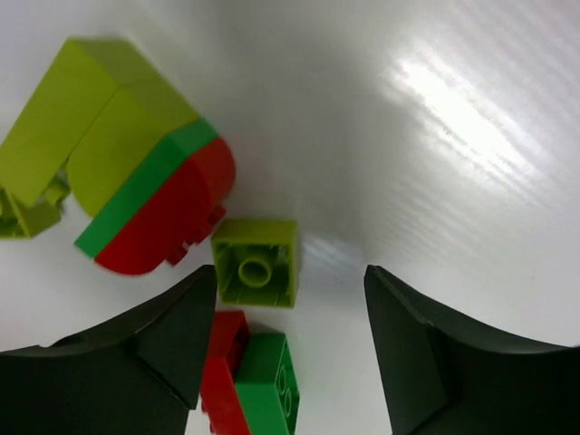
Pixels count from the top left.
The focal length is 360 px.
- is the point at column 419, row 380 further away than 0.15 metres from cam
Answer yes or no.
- no
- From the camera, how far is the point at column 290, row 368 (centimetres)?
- roughly 18.8 centimetres
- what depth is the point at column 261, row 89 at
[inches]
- roughly 5.2 inches
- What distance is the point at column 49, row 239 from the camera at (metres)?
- roughly 0.174 metres
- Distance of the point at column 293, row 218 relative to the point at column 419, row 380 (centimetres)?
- roughly 8.4 centimetres
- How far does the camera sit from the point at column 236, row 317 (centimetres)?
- roughly 17.6 centimetres
